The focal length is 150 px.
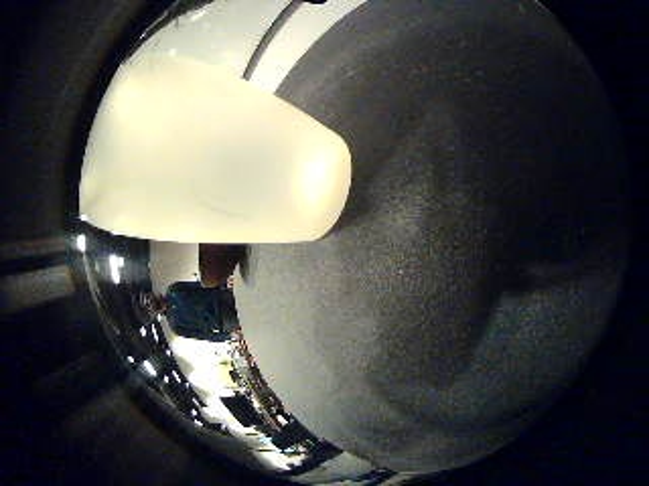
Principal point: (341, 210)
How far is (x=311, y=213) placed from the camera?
0.070m

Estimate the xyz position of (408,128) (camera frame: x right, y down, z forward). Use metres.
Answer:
(0.024, -0.037, 0.065)

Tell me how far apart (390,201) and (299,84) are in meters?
0.288

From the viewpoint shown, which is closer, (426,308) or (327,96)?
(426,308)

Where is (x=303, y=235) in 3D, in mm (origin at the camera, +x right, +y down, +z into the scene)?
(-28, 15, 78)

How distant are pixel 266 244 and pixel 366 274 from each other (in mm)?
148

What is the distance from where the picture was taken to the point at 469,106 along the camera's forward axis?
1.82 inches

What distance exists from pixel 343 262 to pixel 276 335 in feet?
0.496

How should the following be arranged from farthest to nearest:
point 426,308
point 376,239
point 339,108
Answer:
point 339,108
point 376,239
point 426,308

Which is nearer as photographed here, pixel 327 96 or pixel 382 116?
pixel 382 116

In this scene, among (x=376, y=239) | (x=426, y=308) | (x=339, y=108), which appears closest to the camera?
(x=426, y=308)

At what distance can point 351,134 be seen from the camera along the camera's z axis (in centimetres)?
9.0

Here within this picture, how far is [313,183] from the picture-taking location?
0.212 feet

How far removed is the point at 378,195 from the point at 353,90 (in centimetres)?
8.9

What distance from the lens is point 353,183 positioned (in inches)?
3.24

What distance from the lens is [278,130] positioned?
0.048m

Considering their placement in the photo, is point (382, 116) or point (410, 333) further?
point (382, 116)

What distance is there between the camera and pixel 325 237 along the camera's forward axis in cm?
9.1

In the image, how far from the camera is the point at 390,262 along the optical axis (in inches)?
2.44

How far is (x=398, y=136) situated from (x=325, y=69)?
17.2 centimetres

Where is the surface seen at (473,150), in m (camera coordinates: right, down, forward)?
(0.043, -0.021, 0.046)

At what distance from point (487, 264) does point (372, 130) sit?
8.2cm

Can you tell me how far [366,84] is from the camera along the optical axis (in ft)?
0.298
